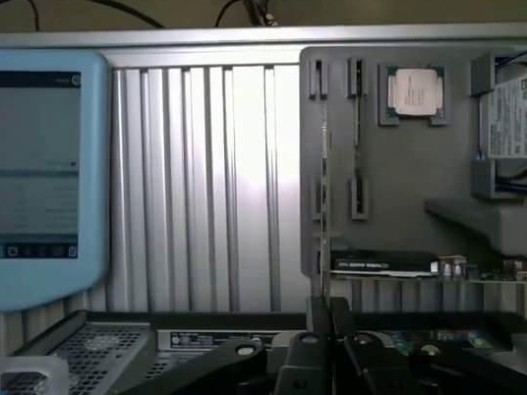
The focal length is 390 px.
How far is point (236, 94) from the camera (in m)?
0.372
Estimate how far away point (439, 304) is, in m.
0.373
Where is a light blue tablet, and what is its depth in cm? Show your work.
Pixel: (44, 95)
Edge pixels: (46, 49), (46, 302)
Size in pixels = 302 - 49 = 253 px
Real size: about 22.0 cm
Distance = focal length * real size / size in pixels = 390 * 22.0 / 253 = 33.9 cm
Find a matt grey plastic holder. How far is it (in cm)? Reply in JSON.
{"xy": [53, 367], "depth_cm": 23.4}
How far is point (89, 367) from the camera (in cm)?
28.7
